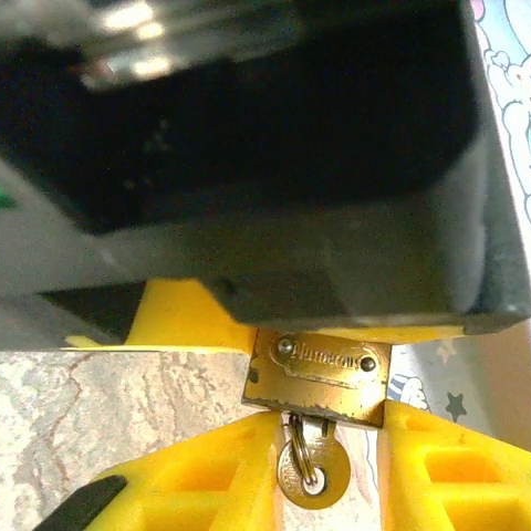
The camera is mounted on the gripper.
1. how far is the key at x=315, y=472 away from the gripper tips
10 mm
